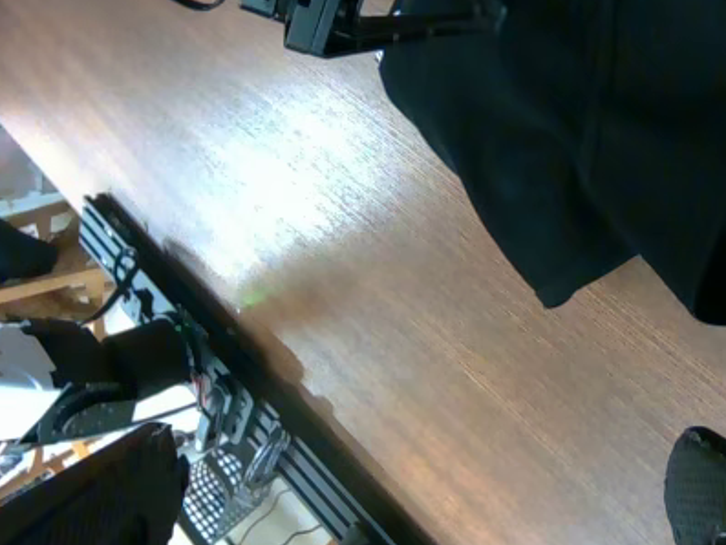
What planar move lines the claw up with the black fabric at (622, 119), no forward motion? Right 0.083 m / up 0.012 m.
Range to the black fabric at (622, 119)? 0.252 m.
